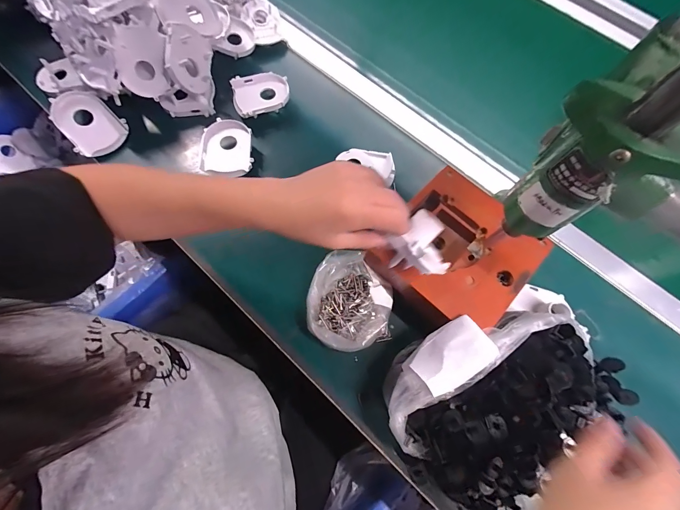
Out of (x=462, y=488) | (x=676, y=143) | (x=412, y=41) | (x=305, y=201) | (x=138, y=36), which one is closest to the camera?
(x=676, y=143)

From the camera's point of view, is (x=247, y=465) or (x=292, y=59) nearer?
(x=247, y=465)

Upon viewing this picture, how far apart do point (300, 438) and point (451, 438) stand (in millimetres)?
291

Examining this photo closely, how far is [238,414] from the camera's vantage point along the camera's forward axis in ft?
1.115

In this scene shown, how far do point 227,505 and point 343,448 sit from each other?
1.070 ft

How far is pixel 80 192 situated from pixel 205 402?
220 millimetres

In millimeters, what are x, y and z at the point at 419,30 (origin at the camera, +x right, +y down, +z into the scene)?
(185, -520, 746)

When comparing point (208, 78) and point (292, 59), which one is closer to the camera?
point (208, 78)

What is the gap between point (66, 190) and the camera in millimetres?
278

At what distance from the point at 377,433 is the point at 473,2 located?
33.62 inches

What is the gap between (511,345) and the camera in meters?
0.312

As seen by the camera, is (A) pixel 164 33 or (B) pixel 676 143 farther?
(A) pixel 164 33

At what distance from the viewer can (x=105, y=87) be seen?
1.356 ft

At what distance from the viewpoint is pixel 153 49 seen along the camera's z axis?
1.391 feet

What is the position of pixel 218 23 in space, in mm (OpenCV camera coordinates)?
(-180, -343, 479)

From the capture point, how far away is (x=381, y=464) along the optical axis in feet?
1.557

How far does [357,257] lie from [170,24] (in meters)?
0.388

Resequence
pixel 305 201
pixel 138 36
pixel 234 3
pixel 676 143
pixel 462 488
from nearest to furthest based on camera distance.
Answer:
1. pixel 676 143
2. pixel 305 201
3. pixel 462 488
4. pixel 138 36
5. pixel 234 3

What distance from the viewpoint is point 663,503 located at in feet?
0.682

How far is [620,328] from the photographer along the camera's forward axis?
577 millimetres

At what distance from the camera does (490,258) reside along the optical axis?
34.9 cm

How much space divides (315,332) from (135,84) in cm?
41.3

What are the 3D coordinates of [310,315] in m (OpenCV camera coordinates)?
(-0.033, 0.069, 0.367)
